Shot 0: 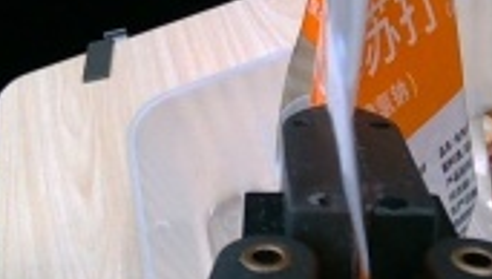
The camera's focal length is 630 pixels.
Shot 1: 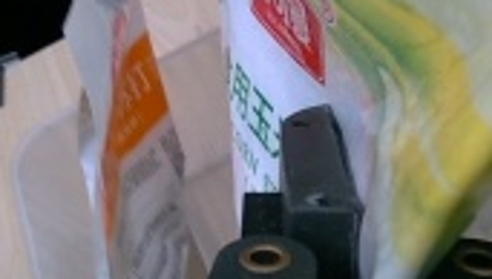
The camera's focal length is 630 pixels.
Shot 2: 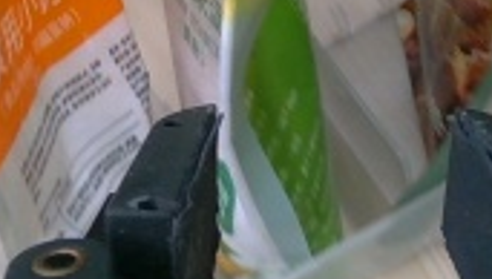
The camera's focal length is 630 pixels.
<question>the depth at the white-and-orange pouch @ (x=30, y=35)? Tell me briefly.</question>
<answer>7.5 inches.</answer>
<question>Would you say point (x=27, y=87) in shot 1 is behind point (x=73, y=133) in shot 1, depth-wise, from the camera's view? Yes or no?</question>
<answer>yes</answer>
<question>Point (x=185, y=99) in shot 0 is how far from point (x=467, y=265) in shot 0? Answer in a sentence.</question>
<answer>My estimate is 10.6 inches.</answer>
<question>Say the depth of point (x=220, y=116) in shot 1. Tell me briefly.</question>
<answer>Estimated at 15.2 inches.</answer>
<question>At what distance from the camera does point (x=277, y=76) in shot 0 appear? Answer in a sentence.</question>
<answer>That's 13.2 inches.</answer>
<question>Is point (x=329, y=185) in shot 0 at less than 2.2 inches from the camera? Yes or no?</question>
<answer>no</answer>
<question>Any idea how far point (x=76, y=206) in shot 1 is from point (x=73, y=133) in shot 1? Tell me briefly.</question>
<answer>approx 1.8 inches</answer>
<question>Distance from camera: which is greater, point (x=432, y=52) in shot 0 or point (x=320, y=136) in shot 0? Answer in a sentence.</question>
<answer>I think point (x=432, y=52) in shot 0.</answer>
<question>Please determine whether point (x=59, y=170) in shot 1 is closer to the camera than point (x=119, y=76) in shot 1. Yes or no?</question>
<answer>no</answer>
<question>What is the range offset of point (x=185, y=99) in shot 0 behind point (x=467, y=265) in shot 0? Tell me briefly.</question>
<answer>Estimated 10.2 inches.</answer>
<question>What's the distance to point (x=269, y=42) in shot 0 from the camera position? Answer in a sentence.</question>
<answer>I'd say 18.6 inches.</answer>
